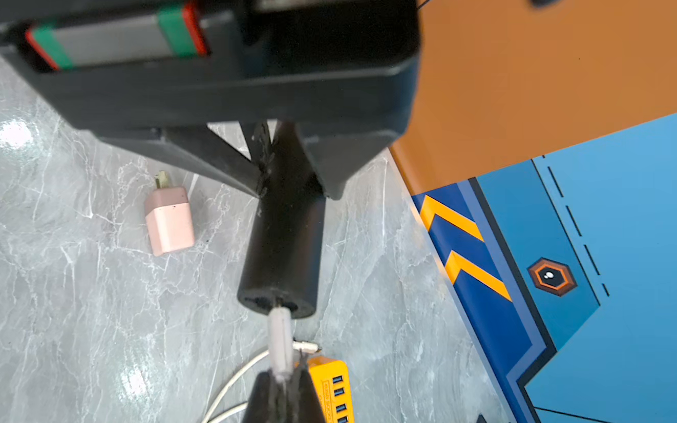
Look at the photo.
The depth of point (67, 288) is two hundred twenty-four millimetres.
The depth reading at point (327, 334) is three hundred sixty-five millimetres.
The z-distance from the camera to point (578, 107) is three hundred seventy-three millimetres.
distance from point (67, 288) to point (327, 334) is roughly two hundred thirty-nine millimetres
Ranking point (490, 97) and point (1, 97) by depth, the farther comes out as point (490, 97).
